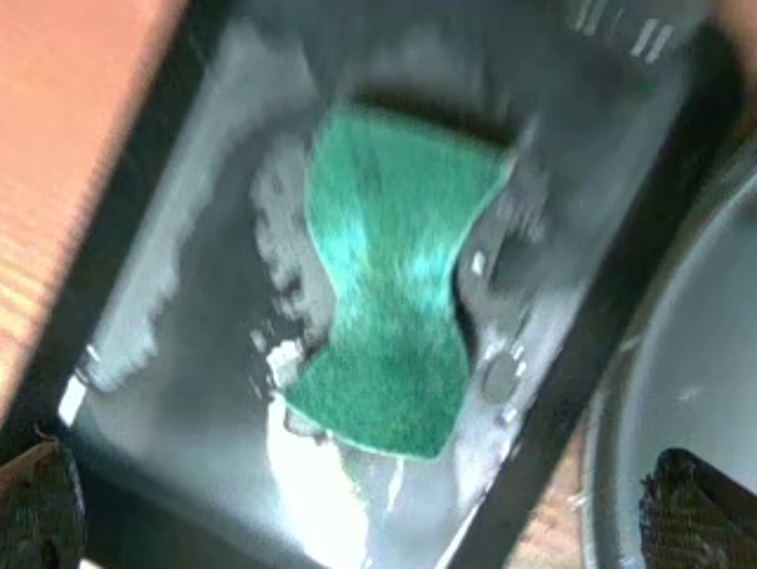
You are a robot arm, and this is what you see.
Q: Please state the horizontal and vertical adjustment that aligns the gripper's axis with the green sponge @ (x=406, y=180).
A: 1.6 cm right, 3.4 cm down
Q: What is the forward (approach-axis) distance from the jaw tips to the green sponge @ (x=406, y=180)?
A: 17.3 cm
